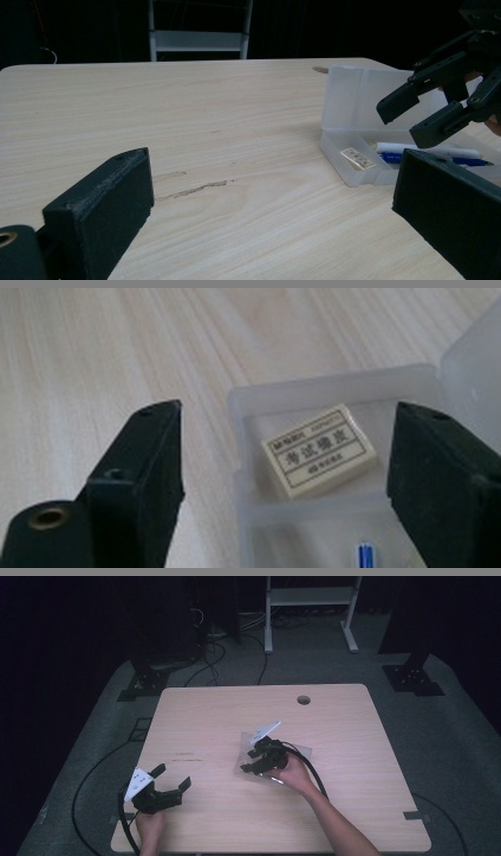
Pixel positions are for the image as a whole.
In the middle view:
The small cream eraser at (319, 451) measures 2.1 centimetres across.
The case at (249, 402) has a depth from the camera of 17.4 centimetres.
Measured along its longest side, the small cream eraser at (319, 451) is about 3.1 centimetres.
